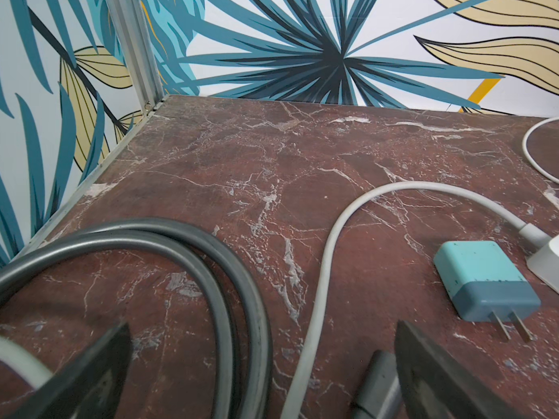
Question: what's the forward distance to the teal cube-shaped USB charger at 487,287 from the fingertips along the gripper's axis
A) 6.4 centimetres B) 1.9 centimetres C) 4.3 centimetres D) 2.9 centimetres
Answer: A

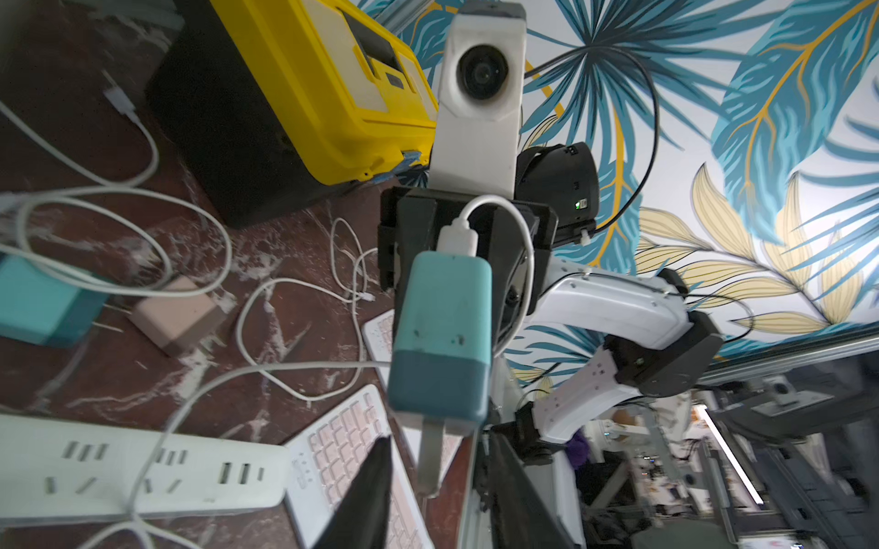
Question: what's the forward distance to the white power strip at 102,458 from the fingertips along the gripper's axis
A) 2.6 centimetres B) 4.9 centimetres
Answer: B

